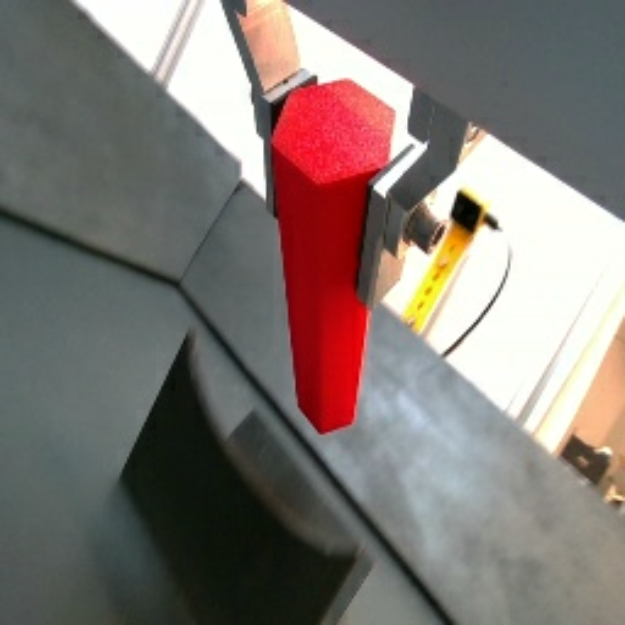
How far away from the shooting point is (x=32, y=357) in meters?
0.23

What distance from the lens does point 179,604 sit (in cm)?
17.9

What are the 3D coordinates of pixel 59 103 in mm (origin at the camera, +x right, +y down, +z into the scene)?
(-254, -164, 392)

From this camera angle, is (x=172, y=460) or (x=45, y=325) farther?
(x=45, y=325)

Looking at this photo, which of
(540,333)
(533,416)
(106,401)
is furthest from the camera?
(540,333)

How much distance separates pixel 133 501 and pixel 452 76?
0.21 m

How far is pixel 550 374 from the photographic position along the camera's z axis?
1.592 feet

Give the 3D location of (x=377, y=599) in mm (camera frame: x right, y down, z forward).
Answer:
(55, 164, 291)

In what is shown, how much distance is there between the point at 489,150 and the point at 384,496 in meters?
0.46

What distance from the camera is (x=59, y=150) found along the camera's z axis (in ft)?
1.27

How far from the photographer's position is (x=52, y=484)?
18.1cm

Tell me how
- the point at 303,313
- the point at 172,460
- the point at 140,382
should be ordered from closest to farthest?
the point at 303,313
the point at 172,460
the point at 140,382

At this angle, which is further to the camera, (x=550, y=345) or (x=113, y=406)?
(x=550, y=345)

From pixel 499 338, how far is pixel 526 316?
0.04 metres

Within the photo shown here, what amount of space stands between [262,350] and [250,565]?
1.000 ft

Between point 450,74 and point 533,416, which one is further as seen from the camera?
point 533,416

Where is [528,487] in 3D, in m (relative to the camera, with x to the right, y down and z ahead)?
(0.236, 0.136, 0.400)

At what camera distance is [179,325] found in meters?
0.43

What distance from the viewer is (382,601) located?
0.29 metres

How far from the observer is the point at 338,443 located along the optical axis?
41.0 cm

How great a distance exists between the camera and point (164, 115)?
0.52m

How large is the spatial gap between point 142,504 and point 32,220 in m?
0.27

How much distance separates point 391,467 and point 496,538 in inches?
4.31
